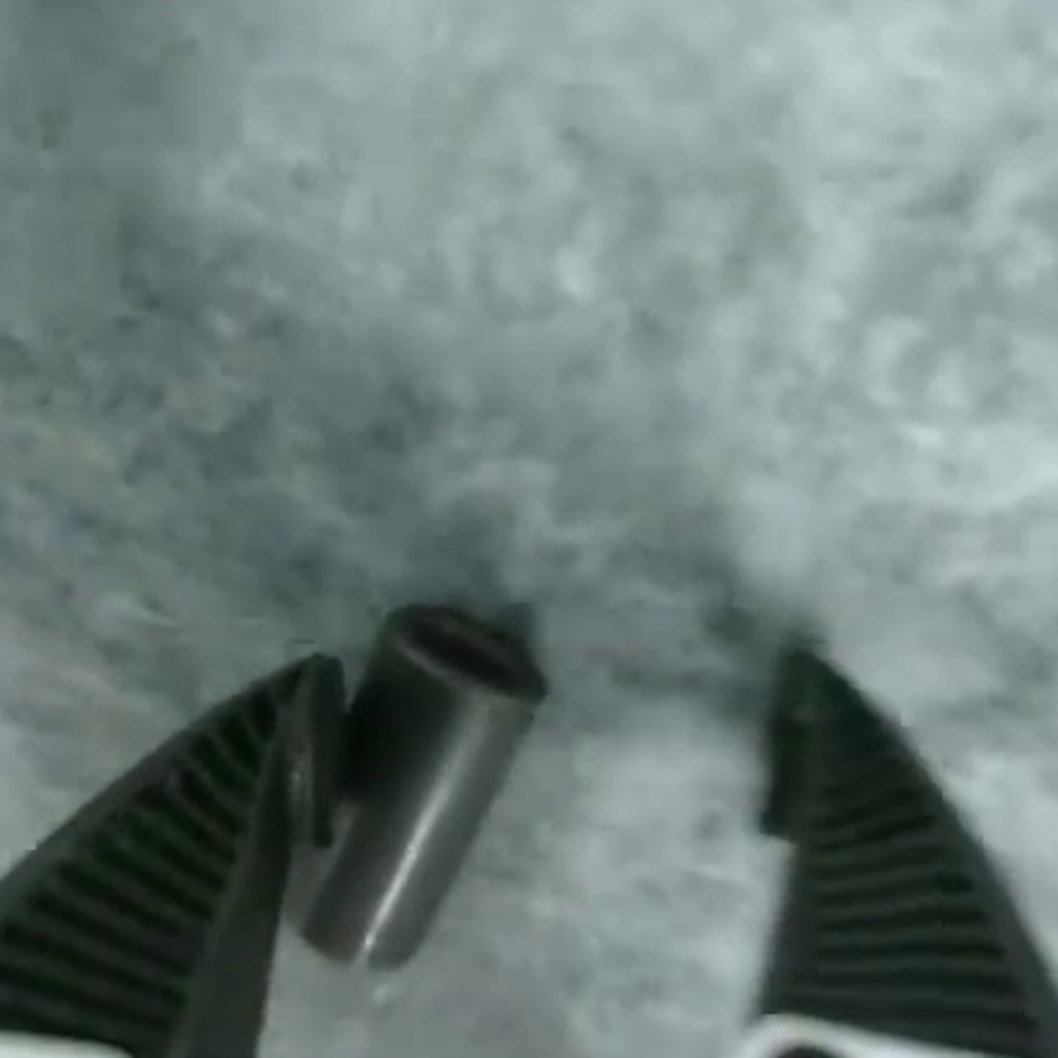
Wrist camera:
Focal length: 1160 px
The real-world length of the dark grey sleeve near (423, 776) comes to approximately 1.5 inches.
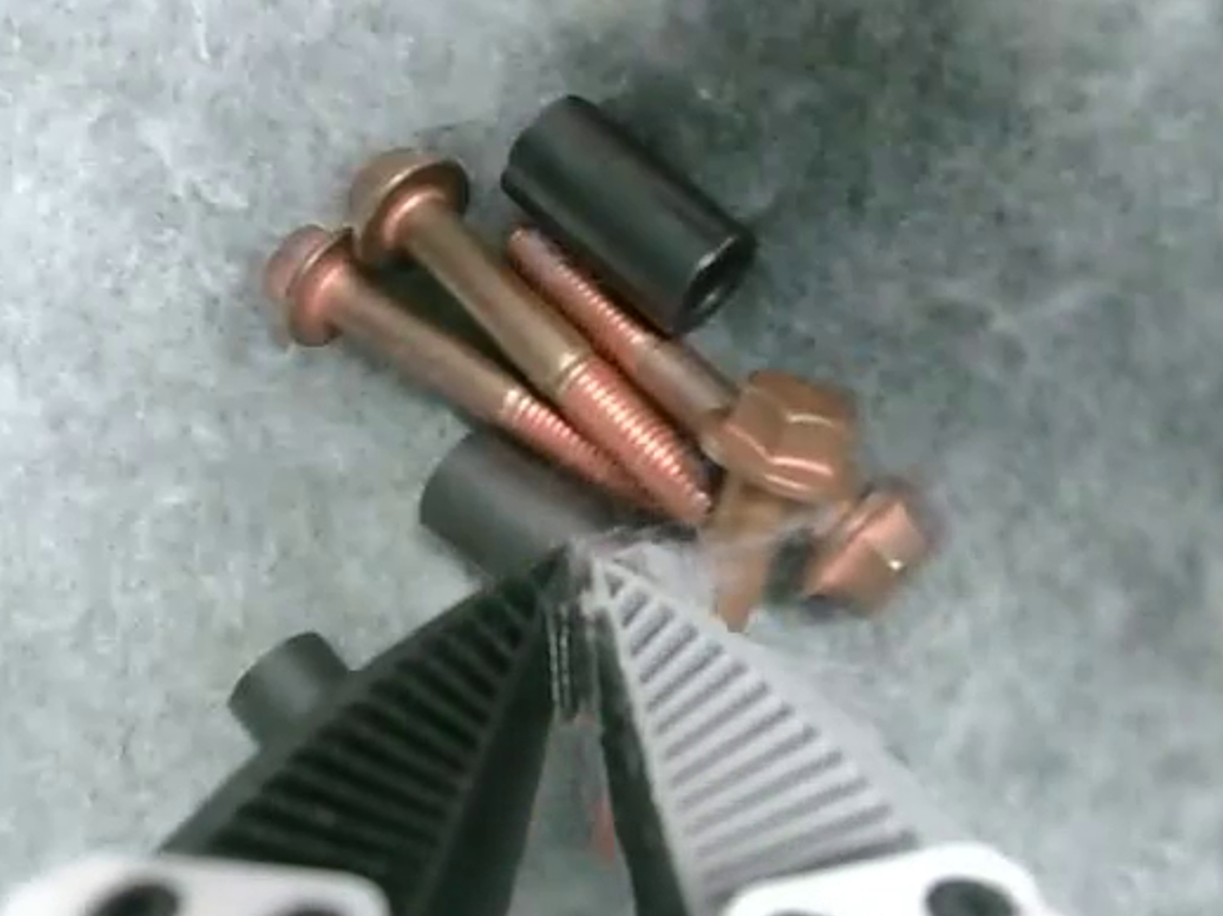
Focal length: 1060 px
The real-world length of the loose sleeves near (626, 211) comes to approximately 1.4 inches.
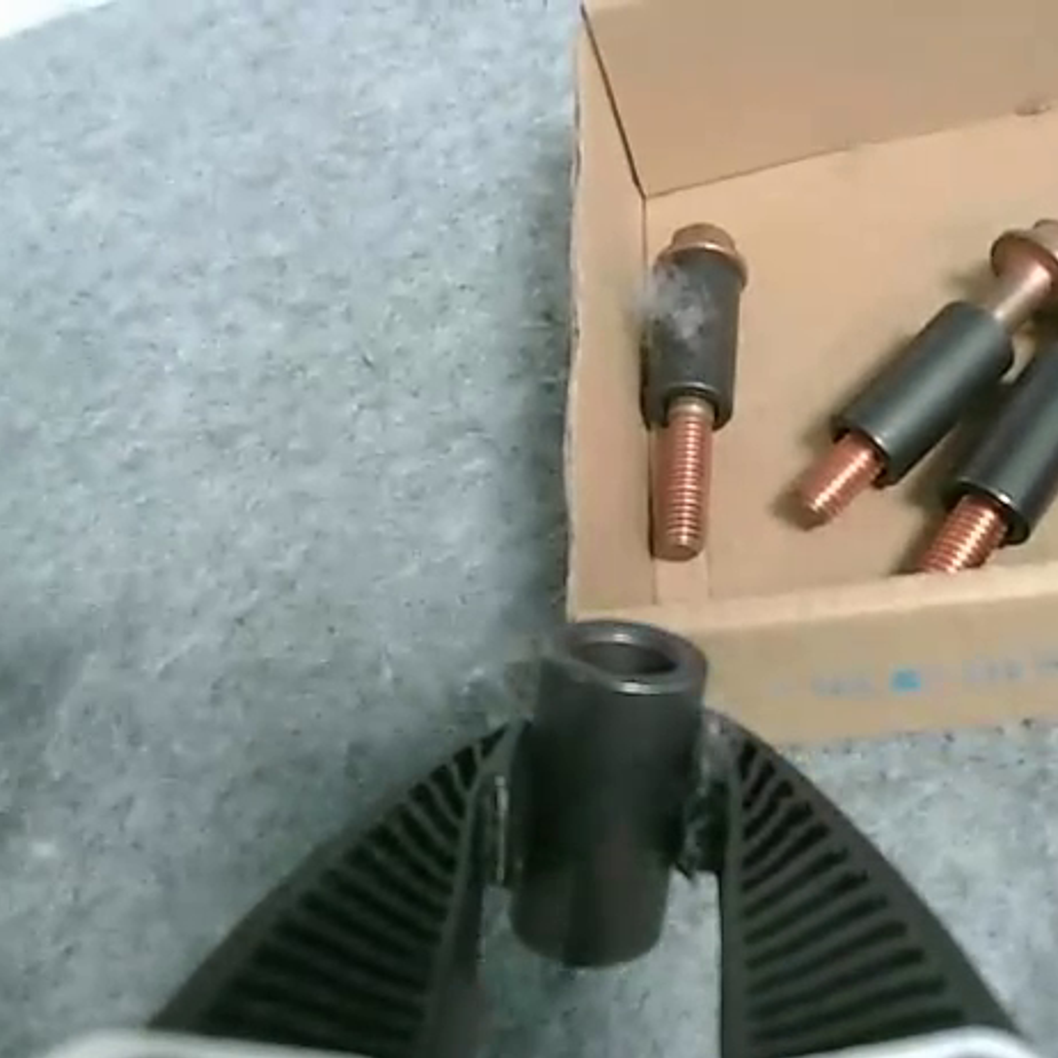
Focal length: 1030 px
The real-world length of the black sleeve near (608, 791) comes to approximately 1.6 inches.
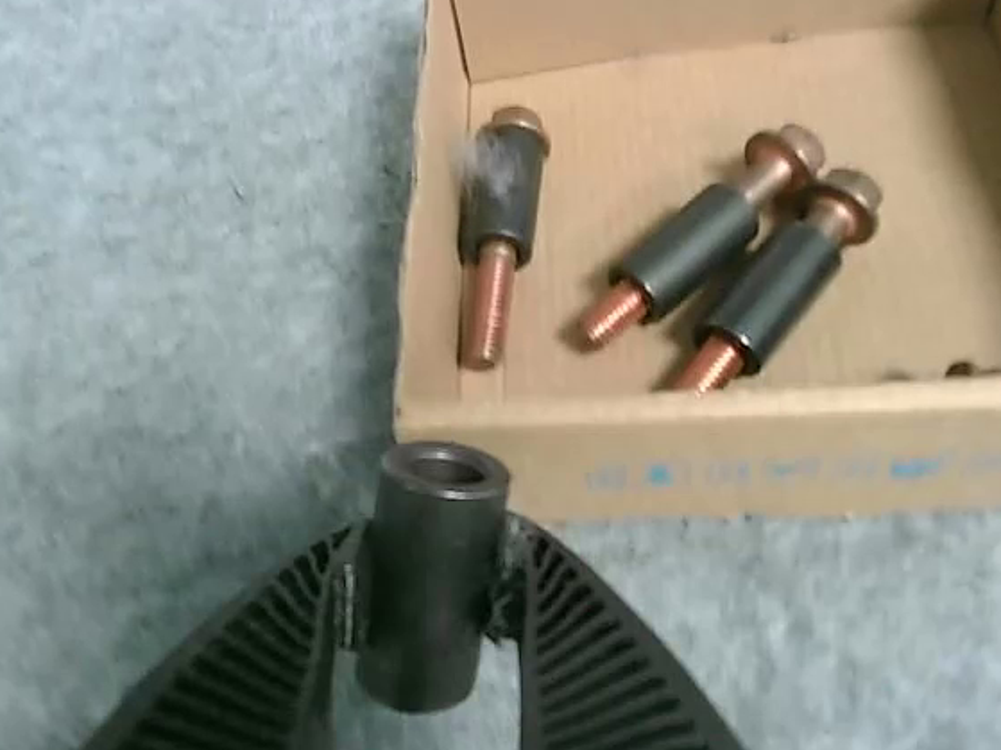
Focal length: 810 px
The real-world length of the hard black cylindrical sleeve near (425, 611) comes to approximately 1.6 inches.
